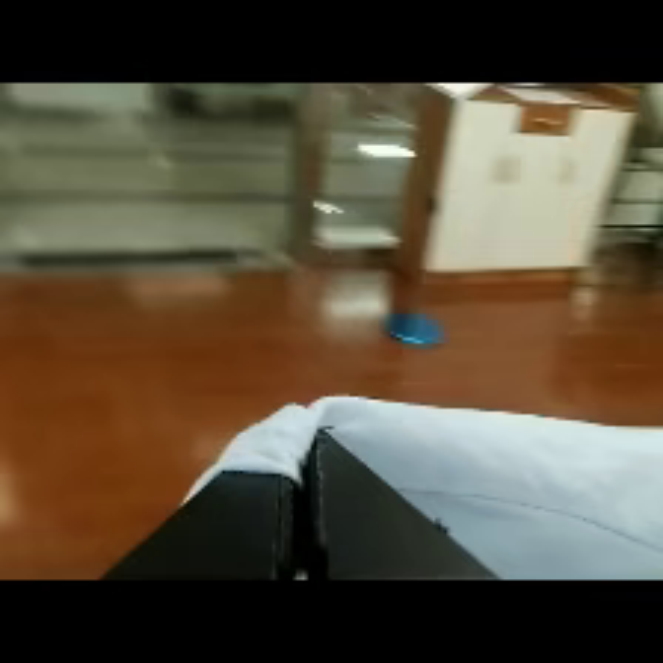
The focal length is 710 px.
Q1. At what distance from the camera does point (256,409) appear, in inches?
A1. 45.1 in

